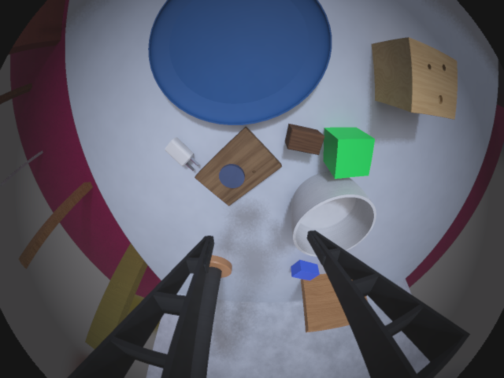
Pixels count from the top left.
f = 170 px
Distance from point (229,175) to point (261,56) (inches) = 7 inches
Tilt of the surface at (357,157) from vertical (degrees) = 90 degrees
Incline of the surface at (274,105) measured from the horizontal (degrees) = 20 degrees
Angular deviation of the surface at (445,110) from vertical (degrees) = 90 degrees
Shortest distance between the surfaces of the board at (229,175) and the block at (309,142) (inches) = 1 inch
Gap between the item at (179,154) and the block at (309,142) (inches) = 5 inches
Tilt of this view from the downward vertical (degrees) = 35 degrees
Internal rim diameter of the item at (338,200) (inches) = 5 inches
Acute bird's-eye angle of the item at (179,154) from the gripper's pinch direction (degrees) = 49 degrees
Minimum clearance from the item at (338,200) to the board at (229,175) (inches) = 2 inches
